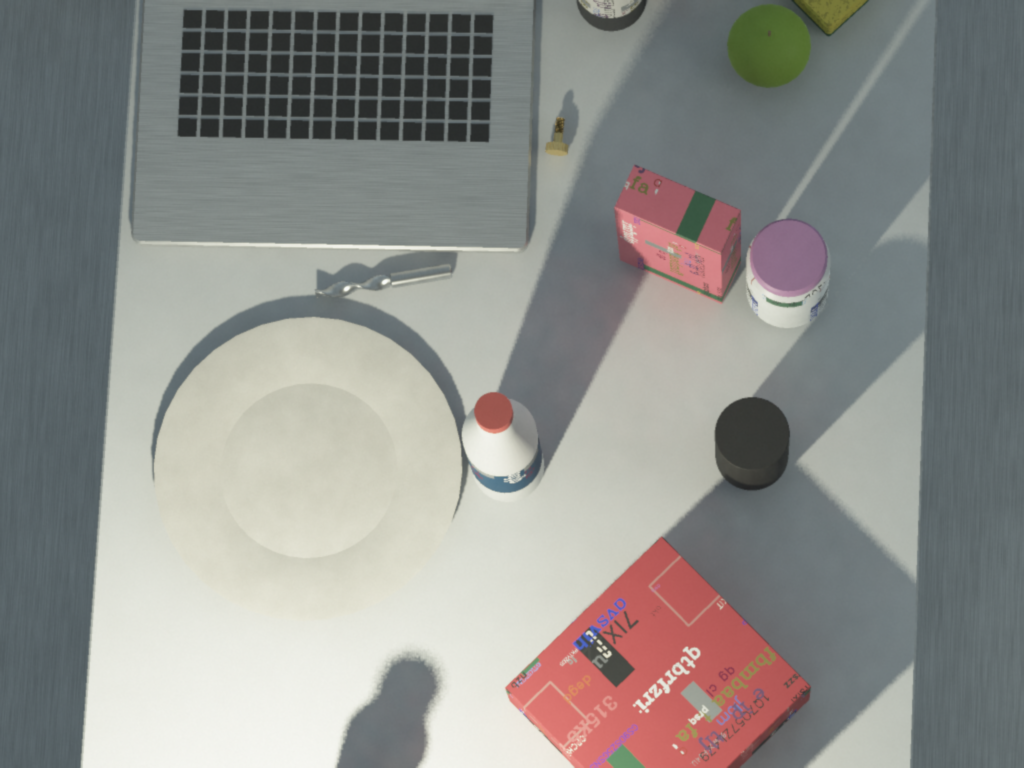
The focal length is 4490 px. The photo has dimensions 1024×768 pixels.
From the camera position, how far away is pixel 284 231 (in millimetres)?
3765

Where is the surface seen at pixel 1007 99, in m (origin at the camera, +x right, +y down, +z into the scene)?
(0.520, -0.299, 4.718)

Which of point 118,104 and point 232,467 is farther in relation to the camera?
point 118,104

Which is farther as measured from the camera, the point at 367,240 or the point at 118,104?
the point at 118,104

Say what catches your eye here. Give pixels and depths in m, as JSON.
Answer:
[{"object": "jar", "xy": [787, 273], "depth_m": 3.624}]

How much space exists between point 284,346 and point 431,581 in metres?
0.23

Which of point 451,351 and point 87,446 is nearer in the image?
point 451,351

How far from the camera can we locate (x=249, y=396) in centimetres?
374.3

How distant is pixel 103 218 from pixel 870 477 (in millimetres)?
1287

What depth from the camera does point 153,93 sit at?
3795 mm

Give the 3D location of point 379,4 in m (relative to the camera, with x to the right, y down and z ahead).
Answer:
(-0.112, -0.321, 3.801)

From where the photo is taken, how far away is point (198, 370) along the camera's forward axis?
147.31 inches

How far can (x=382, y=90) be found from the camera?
378.5 centimetres

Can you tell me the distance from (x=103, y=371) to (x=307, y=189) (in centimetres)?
98.1

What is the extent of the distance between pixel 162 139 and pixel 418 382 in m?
0.30

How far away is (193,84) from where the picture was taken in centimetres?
379.4

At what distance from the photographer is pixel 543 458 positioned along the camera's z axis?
372.6 centimetres

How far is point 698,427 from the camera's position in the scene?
12.221 feet
